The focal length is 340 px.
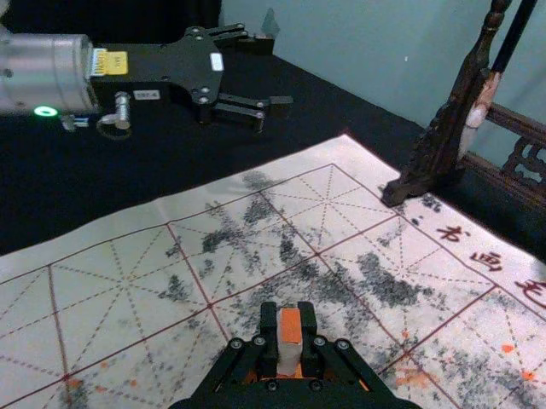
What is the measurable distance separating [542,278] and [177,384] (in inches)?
11.15

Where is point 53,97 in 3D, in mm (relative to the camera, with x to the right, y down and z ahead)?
(-152, -75, 233)

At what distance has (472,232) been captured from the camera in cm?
30.2

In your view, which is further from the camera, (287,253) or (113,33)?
(113,33)

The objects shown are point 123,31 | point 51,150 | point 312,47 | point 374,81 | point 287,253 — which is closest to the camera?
point 287,253

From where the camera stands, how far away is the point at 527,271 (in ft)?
0.88

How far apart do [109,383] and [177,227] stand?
0.452 ft

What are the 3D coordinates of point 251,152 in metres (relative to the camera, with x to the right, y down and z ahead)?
(-0.024, -0.064, 0.407)

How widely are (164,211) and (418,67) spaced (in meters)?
0.36

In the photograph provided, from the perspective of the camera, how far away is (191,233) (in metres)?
0.30

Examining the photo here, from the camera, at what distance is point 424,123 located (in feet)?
1.46

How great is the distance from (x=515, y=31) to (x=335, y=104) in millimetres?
292

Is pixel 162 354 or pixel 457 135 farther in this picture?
pixel 457 135

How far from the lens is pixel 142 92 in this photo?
0.25m

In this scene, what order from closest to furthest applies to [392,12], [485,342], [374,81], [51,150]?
[485,342] < [51,150] < [392,12] < [374,81]

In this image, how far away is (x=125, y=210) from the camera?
1.067 ft

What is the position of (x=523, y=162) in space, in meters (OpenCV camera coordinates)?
(0.193, -0.032, 0.254)

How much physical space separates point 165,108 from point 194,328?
1.166ft

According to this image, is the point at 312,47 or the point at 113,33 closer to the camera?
the point at 312,47

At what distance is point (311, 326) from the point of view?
143mm

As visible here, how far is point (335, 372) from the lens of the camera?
0.12 m

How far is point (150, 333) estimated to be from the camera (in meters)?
0.23

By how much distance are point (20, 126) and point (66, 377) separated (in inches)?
14.66
